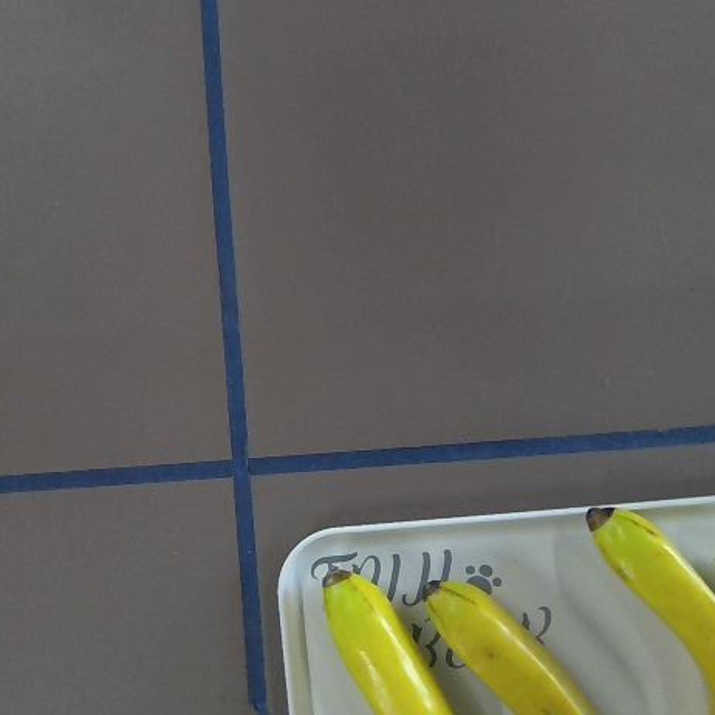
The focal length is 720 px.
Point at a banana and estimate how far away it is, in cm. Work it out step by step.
Position in the image: (635, 547)
Edges: (669, 626), (712, 593)
Span in the image = √((712 − 669)² + (626 − 593)²) = 54 px
Real span ≈ 2.7 cm
Distance from the camera = focal length × real span ÷ span in the image = 720 × 2.7 ÷ 54 = 36.0 cm
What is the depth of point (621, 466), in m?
0.40
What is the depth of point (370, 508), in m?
0.40
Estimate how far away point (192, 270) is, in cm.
41.4
